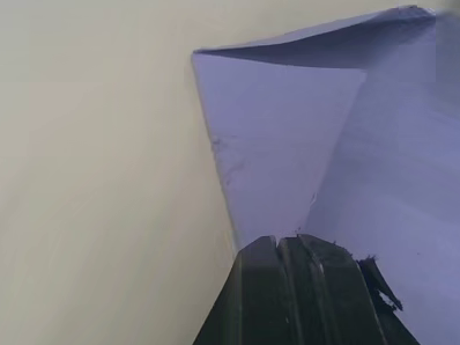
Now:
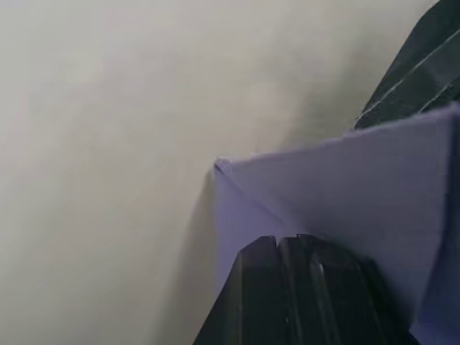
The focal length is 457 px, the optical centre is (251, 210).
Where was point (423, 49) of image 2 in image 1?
moved
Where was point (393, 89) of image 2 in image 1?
moved
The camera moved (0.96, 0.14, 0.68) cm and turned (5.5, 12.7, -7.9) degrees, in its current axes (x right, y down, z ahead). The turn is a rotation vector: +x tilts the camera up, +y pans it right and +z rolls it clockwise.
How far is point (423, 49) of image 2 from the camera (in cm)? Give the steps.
Match in image 1: it moved, so can't triangulate
Depth by eye ~ 8.9 cm
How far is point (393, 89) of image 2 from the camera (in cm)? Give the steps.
Match in image 1: it moved, so can't triangulate
Depth by eye ~ 8.6 cm
